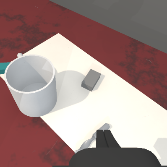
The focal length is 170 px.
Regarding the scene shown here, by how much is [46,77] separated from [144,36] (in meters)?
0.627

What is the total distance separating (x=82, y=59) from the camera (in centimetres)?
43.5

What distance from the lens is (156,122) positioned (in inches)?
14.00

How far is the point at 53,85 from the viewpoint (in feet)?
0.965

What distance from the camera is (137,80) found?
41.5cm

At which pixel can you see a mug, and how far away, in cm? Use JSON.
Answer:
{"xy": [32, 80], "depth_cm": 36.5}

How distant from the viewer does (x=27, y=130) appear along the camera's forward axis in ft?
1.054

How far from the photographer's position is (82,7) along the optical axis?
89.1 cm

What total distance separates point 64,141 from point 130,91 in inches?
7.29

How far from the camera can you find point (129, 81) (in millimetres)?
410

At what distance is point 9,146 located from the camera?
0.302 metres

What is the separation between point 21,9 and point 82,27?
209 mm

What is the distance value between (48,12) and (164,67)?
0.386 meters

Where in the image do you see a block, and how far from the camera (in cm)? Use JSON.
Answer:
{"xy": [90, 80], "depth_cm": 37.9}

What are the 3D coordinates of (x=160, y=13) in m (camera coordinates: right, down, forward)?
(0.318, -0.290, 0.702)

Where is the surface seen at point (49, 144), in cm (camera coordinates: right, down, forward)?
(-6.3, 11.2, 31.1)
